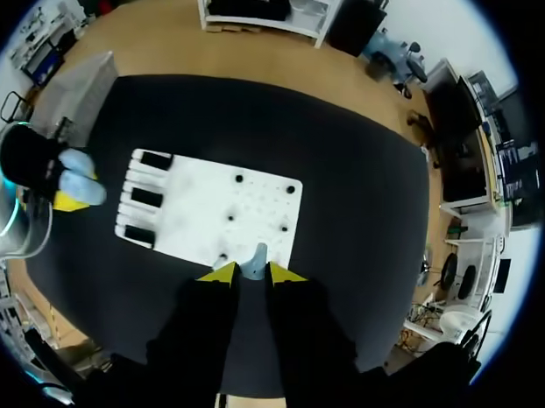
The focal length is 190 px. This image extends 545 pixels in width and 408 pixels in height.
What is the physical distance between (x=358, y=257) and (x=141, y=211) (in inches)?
15.28

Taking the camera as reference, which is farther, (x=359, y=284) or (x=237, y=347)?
(x=359, y=284)

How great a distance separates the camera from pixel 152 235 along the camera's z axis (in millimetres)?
238

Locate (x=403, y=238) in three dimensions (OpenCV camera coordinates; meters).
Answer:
(0.293, 0.079, 0.333)

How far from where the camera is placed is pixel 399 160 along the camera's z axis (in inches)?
13.84

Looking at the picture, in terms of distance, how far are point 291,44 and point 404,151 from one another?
1609mm

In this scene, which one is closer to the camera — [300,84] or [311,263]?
[311,263]

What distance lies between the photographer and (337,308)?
294mm

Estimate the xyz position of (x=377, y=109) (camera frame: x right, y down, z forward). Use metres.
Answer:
(0.927, -0.802, 1.275)

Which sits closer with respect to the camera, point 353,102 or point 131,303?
point 131,303

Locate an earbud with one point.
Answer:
(257, 257)

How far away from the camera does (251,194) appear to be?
11.12 inches

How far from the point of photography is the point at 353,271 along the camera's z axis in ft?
1.00

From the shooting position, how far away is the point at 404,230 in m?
0.34

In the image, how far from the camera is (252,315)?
0.884 ft

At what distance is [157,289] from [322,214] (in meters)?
0.31

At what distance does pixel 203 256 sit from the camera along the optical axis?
26.2 cm

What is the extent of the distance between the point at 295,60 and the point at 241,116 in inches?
55.61
